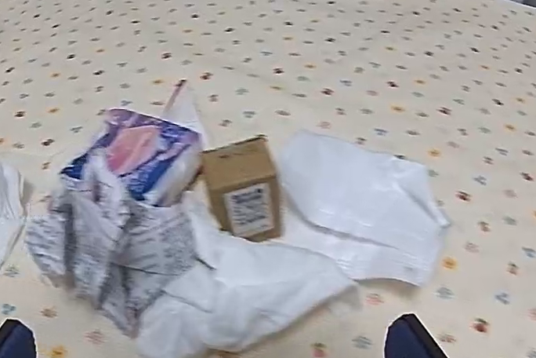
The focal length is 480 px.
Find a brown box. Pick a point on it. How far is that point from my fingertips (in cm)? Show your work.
Where the fingertips would meet: pixel (212, 318), depth: about 12.9 cm
Brown box: pixel (240, 177), depth: about 20.8 cm
Forward = object depth - fingertip depth = 20.8 - 12.9 = 7.9 cm
Right of the fingertips: about 1.3 cm
Down from the fingertips: about -4.0 cm
Distance = sqrt(forward^2 + right^2 + down^2) = sqrt(7.9^2 + 1.3^2 + (-4.0)^2) = 8.9 cm
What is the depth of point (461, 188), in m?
0.26
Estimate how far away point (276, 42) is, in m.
0.39
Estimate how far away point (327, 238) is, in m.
0.24
